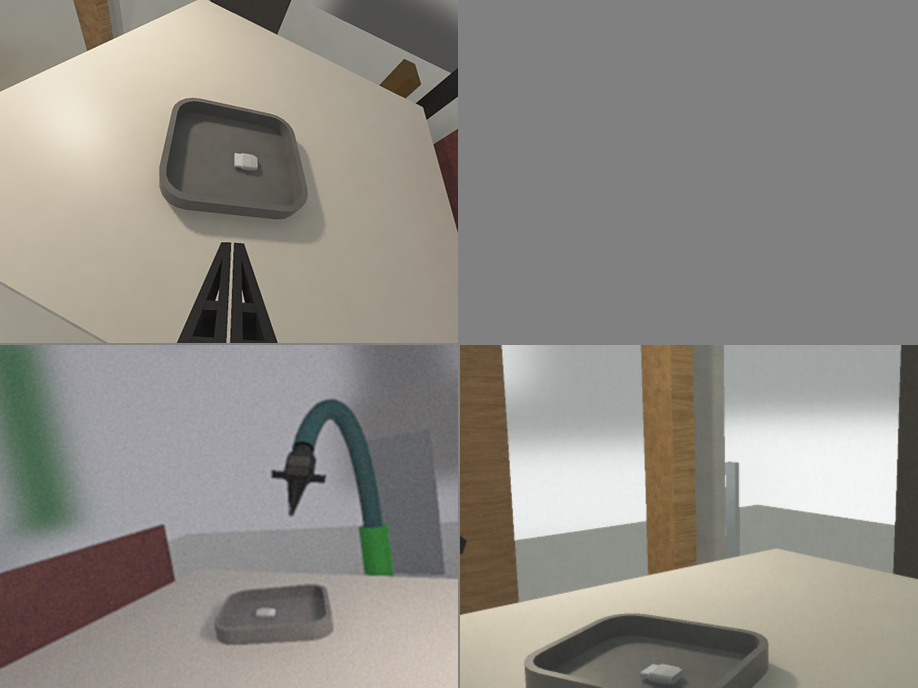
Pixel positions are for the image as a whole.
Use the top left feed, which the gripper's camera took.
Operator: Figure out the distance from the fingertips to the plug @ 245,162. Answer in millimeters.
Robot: 225 mm
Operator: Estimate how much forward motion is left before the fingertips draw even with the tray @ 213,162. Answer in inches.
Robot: 8.6 in
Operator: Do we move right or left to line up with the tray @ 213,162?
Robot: left
